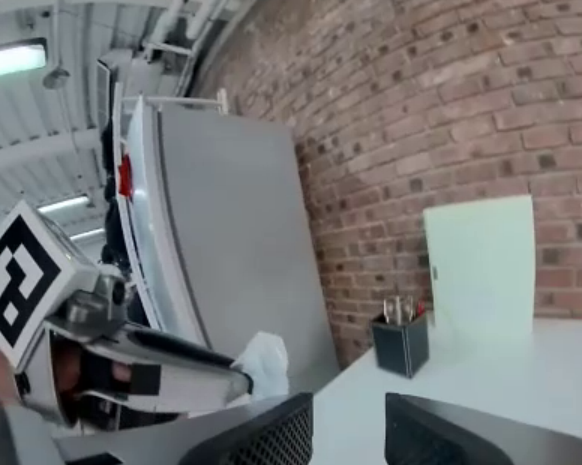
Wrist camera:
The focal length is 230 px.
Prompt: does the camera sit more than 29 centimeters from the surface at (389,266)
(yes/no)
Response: yes

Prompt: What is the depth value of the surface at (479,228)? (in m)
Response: I'd estimate 0.375 meters.

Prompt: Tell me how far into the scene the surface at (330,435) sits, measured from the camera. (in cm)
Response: I'd say 26.6 centimeters.

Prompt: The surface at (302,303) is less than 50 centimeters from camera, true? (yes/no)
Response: no

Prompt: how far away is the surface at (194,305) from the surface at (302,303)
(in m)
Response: Best guess: 0.387 meters.

